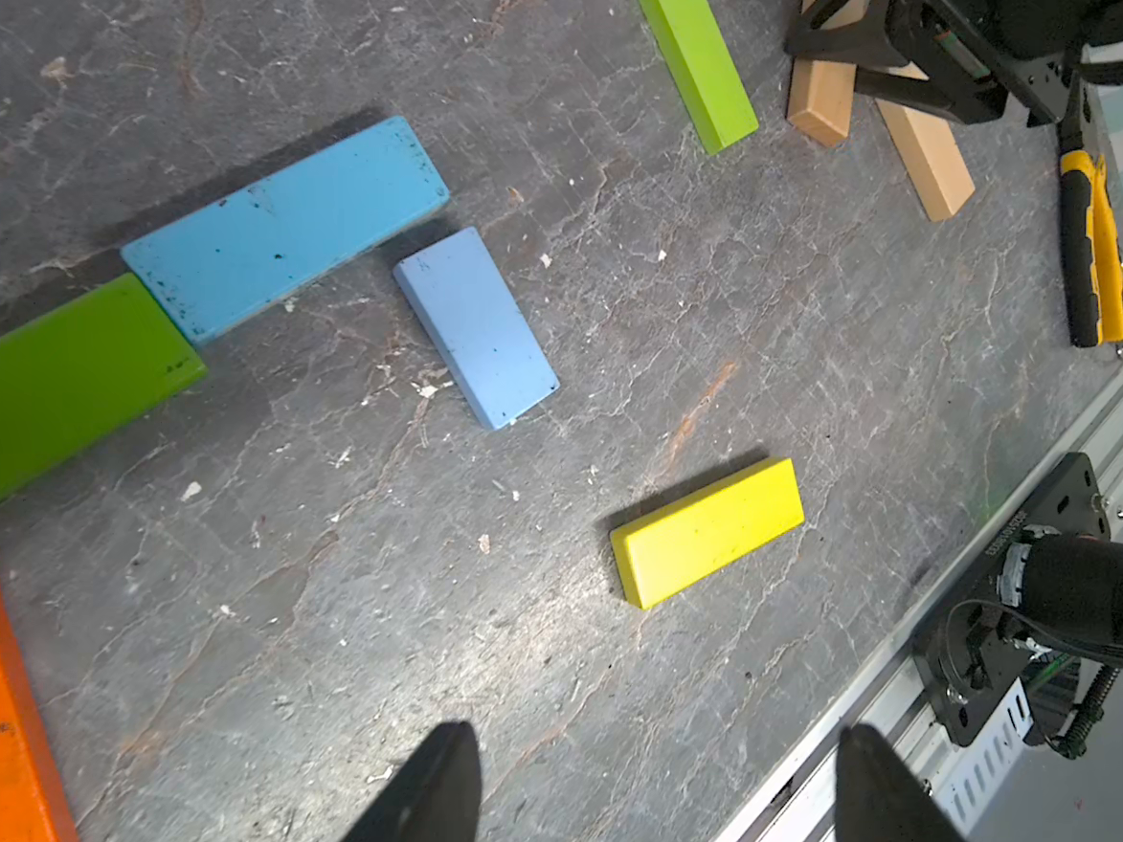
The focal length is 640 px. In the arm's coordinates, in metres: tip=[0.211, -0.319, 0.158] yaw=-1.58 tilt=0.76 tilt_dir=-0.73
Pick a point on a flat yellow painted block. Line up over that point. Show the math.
Flat yellow painted block: pixel (707, 529)
Where the gripper would land: (426, 585)
Error right in the picture ≈ 0.106 m
Error up in the picture ≈ 0.012 m
Picture right, in the arm's axes = (cos(yaw), sin(yaw)) = (cos(-1.58), sin(-1.58)) = (-0.009, -1.000)
Picture up, in the arm's axes = (-sin(yaw), cos(yaw)) = (1.000, -0.009)
Move = error right * picture right + error up * picture up = 0.106 * (-0.009, -1.000) + 0.012 * (1.000, -0.009) = (0.011, -0.106) m
New position = tip + move = (0.211, -0.319) + (0.011, -0.106) = (0.222, -0.425) m
Distance to move = sqrt(0.011^2 + (-0.106)^2) = 0.107 m
Lined up to begin with (within 0.02 m)? 0.107 >= 0.02, so no
